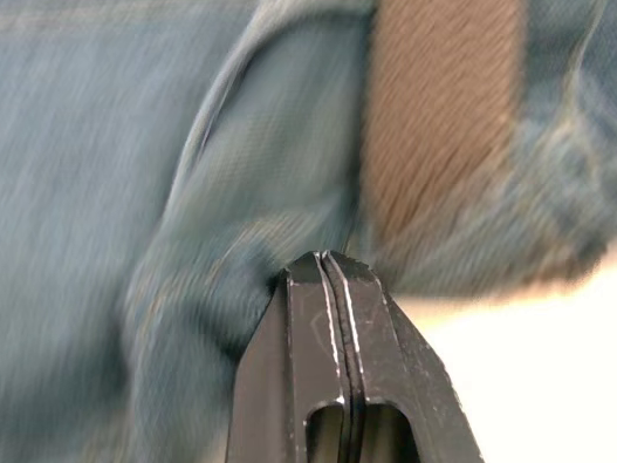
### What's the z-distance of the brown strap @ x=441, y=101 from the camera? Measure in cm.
approximately 8.8 cm

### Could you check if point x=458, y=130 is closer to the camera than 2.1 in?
no

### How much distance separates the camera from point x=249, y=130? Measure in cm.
approximately 9.8 cm

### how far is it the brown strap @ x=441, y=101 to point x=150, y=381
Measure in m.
approximately 0.073 m

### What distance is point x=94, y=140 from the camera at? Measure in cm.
approximately 10.6 cm

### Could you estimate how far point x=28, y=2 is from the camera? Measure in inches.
approximately 4.9 in

